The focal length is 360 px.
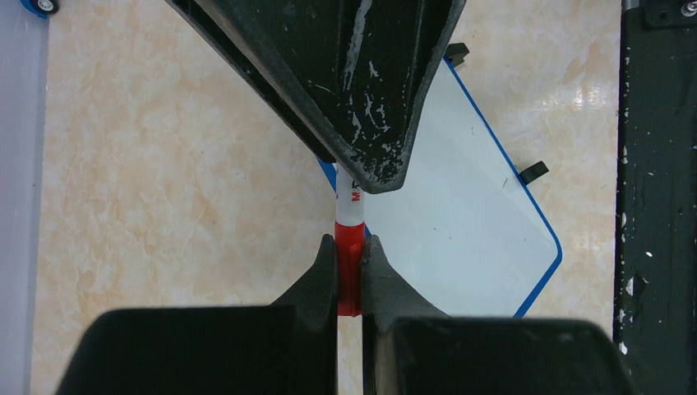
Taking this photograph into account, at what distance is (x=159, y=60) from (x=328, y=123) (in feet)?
1.544

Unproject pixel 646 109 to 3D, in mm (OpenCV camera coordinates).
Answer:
(287, -87, 345)

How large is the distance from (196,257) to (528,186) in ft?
1.275

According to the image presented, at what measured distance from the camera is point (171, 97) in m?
0.446

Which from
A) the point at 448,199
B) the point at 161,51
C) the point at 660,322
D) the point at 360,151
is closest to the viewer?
the point at 360,151

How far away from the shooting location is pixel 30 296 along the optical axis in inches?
18.90

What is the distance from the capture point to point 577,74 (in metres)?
0.359

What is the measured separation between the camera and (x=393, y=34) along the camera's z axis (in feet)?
0.258

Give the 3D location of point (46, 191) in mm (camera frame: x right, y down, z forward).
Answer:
(-420, -9, 479)

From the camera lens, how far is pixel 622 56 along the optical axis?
35.6 cm

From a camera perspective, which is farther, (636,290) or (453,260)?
(636,290)

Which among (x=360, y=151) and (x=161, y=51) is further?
(x=161, y=51)

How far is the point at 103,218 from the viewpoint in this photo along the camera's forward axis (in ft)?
1.510

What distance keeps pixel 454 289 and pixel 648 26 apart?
1.109 ft

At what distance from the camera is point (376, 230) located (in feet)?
0.702

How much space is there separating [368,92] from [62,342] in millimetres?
592

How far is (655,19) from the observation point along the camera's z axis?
1.121ft

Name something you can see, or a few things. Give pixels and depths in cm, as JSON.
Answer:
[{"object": "red cap", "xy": [349, 284], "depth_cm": 12.5}]
